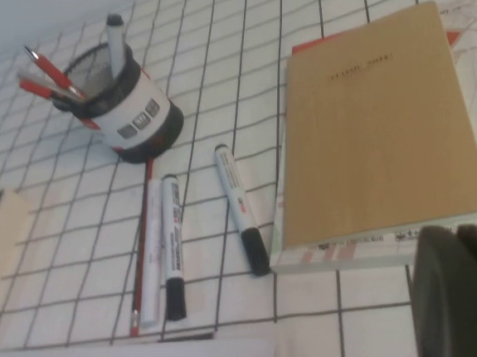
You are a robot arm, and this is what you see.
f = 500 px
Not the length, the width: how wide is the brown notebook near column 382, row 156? My estimate is 5.5 inches.
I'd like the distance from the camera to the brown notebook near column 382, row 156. Roughly 14.4 inches from the viewpoint.
